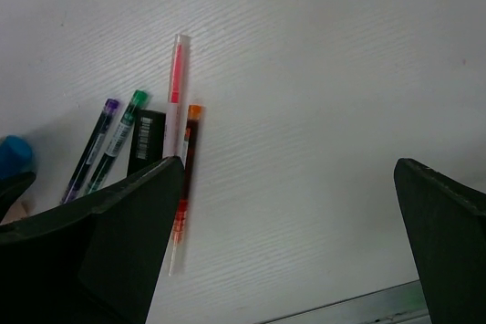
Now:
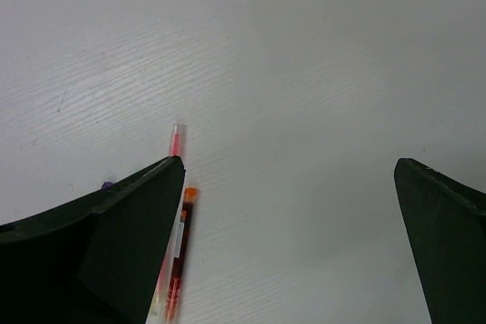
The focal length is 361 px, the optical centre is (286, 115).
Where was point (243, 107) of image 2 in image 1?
[250, 14]
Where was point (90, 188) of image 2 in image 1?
[93, 105]
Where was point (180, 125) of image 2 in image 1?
[183, 36]
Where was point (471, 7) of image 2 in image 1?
out of view
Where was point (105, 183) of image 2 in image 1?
[108, 100]
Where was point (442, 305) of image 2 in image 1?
on the gripper
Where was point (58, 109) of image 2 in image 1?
[62, 24]
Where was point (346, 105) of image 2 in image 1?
[368, 8]
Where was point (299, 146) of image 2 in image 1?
[313, 57]
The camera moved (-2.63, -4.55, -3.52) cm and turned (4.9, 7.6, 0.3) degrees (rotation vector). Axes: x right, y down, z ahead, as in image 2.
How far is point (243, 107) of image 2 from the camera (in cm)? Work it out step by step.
Same point in image 1: (250, 14)
Lens distortion: small
With the camera's turn undone = (250, 14) rotated by (-4.9, -7.6, -0.3) degrees = (201, 45)
Disparity in y = 45 - 107 = -62 px
Pixels from centre = 45 - 115 = -70 px
Depth = (focal length · move down - pixels from centre · move ahead) / disparity = (361 · (-4.55) - (-70) · (-3.52)) / (-62) = (-1642.55 - 246.4) / (-62) = -1888.95 / (-62) = 30.5 cm
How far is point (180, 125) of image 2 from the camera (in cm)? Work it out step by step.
Same point in image 1: (183, 36)
Lens distortion: small
With the camera's turn undone = (183, 36) rotated by (-4.9, -7.6, -0.3) degrees = (131, 66)
Disparity in y = 66 - 125 = -59 px
Pixels from centre = 66 - 115 = -49 px
Depth = (focal length · move down - pixels from centre · move ahead) / disparity = (361 · (-4.55) - (-49) · (-3.52)) / (-59) = (-1642.55 - 172.48) / (-59) = -1815.03 / (-59) = 30.8 cm
